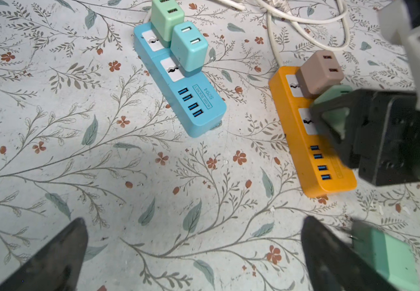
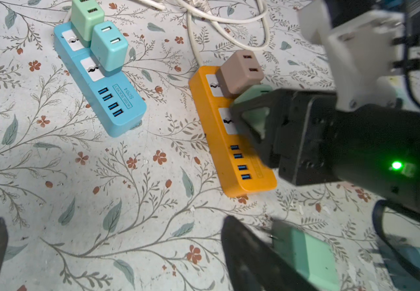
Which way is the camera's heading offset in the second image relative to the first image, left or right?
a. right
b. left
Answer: a
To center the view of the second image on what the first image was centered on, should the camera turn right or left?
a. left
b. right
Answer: a
